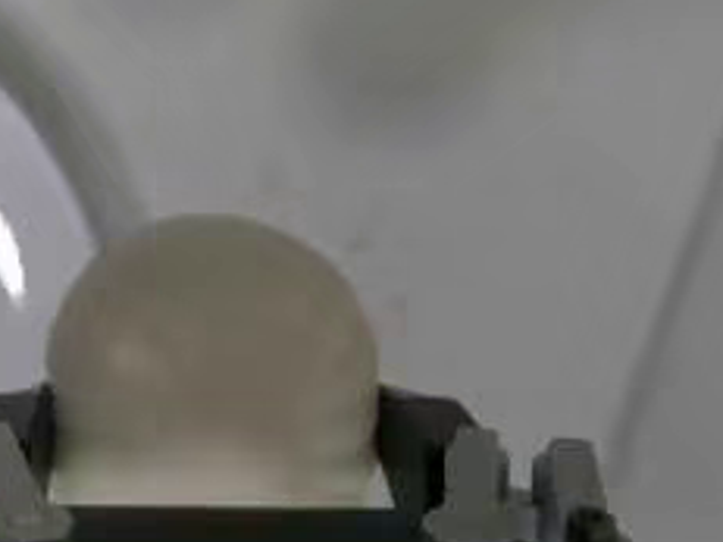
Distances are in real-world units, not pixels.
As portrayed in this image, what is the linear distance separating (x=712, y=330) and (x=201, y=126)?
0.850 feet

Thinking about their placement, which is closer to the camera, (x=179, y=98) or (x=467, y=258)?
(x=179, y=98)

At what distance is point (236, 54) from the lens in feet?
1.341

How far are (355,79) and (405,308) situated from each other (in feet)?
0.325

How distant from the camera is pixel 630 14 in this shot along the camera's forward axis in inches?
19.03

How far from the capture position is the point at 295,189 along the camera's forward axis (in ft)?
1.398

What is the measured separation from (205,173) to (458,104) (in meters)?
0.116

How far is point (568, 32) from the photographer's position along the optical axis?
471mm

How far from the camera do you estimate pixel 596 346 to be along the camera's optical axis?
497mm

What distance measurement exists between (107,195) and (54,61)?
5.6 centimetres

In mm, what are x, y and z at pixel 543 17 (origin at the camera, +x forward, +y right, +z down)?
(465, 77, -111)

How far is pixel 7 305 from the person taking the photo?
0.377 metres

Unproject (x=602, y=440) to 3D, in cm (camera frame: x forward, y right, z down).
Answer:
(50.3, 10.4, 7.4)

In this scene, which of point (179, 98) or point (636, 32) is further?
point (636, 32)

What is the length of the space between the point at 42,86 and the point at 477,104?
187 millimetres

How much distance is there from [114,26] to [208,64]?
0.133 feet

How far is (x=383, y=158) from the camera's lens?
0.441m

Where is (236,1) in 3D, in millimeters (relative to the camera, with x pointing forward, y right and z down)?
(406, -50, -107)

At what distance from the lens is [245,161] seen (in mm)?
416

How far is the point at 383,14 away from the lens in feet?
1.423
